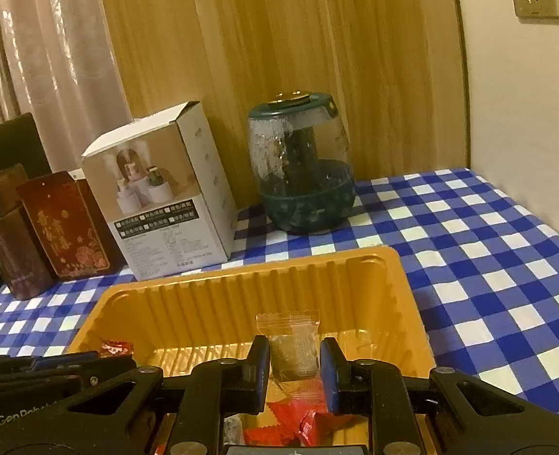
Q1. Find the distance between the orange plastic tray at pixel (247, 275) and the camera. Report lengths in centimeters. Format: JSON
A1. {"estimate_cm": 29.5}

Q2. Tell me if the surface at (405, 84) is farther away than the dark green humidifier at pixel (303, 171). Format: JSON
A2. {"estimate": true}

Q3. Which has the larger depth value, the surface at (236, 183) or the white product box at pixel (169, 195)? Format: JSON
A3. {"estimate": "surface at (236, 183)"}

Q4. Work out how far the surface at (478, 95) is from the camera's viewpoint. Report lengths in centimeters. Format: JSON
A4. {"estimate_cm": 46.4}

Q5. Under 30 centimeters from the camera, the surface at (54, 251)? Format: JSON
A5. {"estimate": false}

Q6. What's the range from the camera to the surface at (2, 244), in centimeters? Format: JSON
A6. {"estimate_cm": 42.7}

